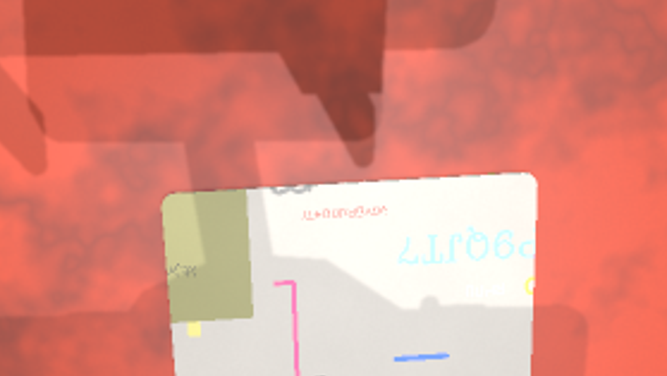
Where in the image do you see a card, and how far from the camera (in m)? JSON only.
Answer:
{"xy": [350, 290], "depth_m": 0.197}

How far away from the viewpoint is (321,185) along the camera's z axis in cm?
19.0

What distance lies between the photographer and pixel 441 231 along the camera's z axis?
197mm

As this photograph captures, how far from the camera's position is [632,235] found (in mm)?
204

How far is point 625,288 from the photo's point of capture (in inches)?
8.15

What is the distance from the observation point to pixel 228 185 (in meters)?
0.188
